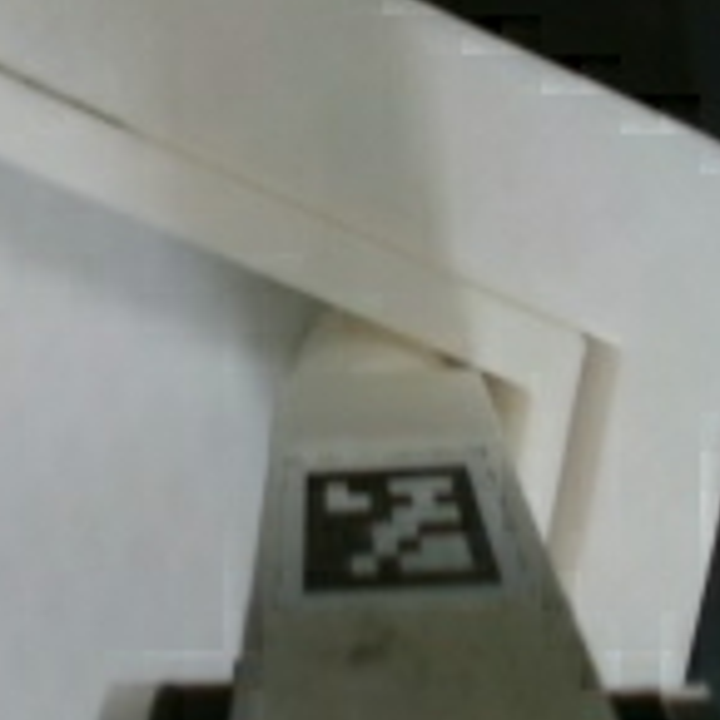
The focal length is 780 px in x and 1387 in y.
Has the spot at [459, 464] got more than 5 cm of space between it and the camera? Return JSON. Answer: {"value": true}
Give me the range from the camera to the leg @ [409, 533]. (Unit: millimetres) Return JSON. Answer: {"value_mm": 79}
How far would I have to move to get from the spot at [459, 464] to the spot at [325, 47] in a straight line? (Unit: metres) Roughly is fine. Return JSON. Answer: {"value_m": 0.04}
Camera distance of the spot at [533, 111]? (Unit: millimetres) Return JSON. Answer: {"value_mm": 115}
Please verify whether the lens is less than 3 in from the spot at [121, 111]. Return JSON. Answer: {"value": false}
